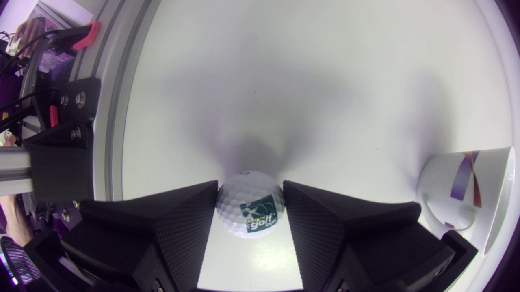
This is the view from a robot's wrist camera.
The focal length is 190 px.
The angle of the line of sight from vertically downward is 3°.
